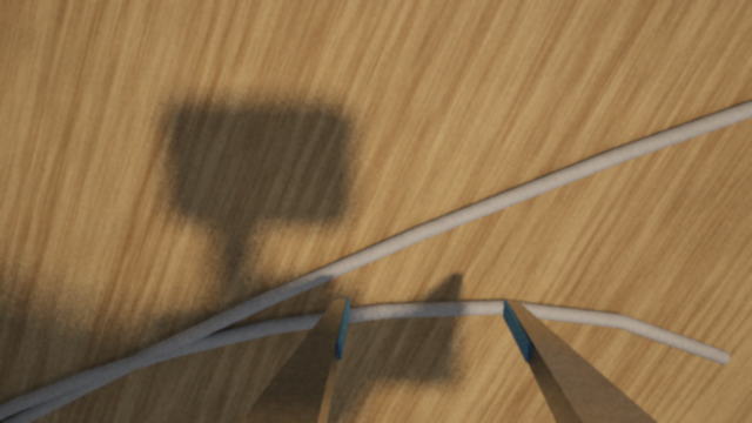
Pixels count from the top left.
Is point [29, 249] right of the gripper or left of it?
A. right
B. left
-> B. left
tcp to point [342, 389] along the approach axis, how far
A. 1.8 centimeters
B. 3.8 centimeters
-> B. 3.8 centimeters
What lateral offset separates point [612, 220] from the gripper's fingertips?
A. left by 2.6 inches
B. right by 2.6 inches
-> B. right by 2.6 inches
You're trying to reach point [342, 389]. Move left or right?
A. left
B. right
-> A. left
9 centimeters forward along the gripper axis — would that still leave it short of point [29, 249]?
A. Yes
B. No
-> B. No
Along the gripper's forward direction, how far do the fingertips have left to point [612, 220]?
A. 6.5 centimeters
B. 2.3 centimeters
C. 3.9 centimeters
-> C. 3.9 centimeters
